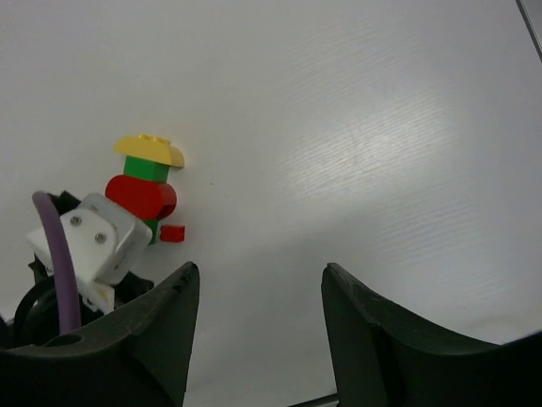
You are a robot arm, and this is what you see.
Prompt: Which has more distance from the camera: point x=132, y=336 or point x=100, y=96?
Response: point x=100, y=96

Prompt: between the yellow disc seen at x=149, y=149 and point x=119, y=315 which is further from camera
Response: the yellow disc seen at x=149, y=149

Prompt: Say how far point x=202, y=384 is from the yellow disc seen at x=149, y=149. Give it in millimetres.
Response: 243 mm

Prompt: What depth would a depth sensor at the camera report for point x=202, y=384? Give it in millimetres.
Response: 375 mm

